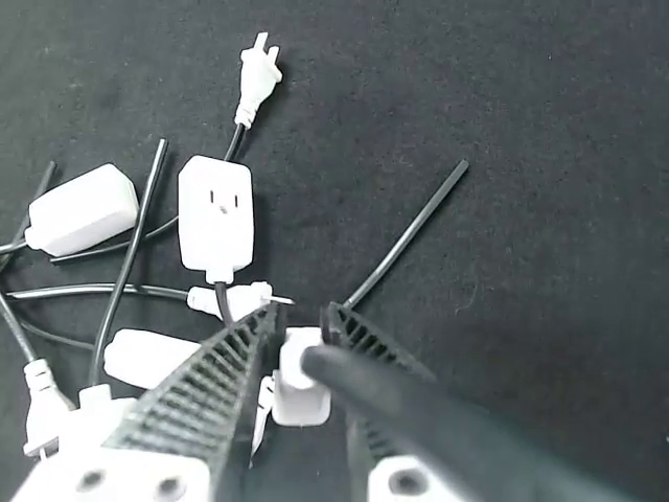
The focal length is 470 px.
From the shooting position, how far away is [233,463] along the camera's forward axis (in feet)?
0.28

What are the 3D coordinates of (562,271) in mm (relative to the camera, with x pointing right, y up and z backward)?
(96, -11, -195)

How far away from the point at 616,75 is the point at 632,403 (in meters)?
0.14

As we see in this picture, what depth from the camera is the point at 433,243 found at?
20.9 centimetres

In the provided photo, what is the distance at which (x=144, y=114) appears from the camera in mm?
263

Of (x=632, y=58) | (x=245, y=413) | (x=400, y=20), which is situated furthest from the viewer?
(x=400, y=20)

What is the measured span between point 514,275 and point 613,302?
0.04m

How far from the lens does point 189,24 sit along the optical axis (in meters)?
0.28

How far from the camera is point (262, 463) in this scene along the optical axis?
0.629 feet

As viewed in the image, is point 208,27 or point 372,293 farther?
point 208,27

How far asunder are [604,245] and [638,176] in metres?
0.04

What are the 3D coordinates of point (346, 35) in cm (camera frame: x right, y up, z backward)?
(1.0, 11.2, -25.7)

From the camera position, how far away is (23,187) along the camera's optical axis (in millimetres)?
262

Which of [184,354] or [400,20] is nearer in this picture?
[184,354]

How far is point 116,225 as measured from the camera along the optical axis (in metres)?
0.23

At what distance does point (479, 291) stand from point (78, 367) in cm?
18.3

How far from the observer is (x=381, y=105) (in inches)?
9.37

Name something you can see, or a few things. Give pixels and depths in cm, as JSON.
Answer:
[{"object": "white plug", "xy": [296, 403], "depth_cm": 12.3}]
